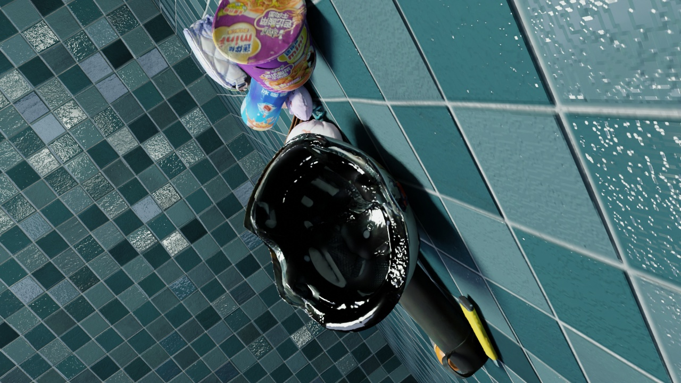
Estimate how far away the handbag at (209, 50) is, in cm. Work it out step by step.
Endpoints: (198, 20), (240, 91)
Real size ≈ 15.4 cm
Apparent size = √((240 - 198)² + (91 - 20)²) = 82 px
Focal length ≈ 490 px
Distance from the camera = focal length × real size / apparent size = 490 × 15.4 / 82 = 92.0 cm
